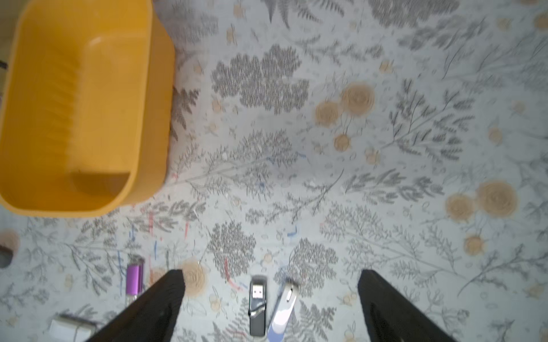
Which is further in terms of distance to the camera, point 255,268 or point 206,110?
point 206,110

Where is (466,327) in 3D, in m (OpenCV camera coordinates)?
(0.204, 0.152, 0.199)

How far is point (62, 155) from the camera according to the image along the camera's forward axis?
249 mm

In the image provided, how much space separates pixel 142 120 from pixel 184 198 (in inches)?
3.86

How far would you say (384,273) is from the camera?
0.696ft

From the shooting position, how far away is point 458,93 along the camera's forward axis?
0.227m

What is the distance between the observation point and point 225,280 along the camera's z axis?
228mm

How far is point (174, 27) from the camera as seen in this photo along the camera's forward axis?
272 millimetres

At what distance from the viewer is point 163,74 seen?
0.224 m

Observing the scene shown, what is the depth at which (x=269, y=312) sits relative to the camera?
220 mm

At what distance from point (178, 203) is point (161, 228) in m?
0.036

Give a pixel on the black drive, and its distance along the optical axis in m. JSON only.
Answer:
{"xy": [257, 304], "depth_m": 0.214}

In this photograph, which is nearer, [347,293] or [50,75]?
[347,293]

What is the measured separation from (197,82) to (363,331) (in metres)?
0.344

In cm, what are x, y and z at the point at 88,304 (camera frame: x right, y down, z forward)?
(-22.8, 15.5, 23.9)

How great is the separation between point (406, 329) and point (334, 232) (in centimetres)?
16.1

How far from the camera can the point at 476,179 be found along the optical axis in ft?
0.703
